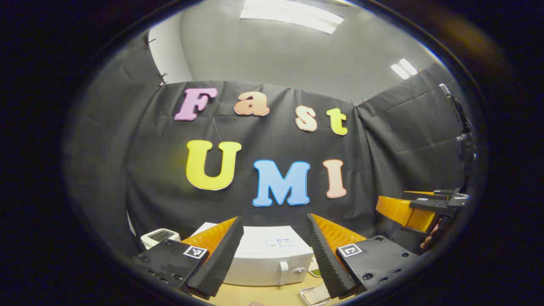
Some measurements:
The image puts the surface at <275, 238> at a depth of 45 centimetres.
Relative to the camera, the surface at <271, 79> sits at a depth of 196 centimetres.
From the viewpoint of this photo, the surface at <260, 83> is 97 centimetres away.
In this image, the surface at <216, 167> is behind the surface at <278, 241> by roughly 31 centimetres.
